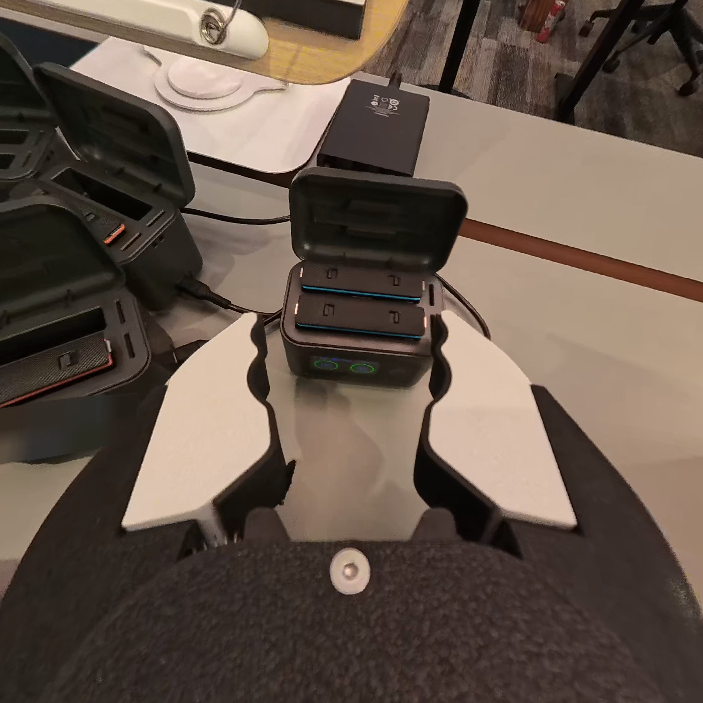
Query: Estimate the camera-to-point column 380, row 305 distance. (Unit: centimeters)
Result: 15.1
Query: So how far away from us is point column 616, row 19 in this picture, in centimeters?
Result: 114.4
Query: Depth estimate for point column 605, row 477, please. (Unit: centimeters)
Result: 6.8
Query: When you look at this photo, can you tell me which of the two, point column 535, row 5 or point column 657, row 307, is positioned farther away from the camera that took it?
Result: point column 535, row 5
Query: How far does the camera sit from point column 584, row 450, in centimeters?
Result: 7.3
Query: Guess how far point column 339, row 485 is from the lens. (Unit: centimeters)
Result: 17.1
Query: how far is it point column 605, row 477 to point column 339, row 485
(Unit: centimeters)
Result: 12.5
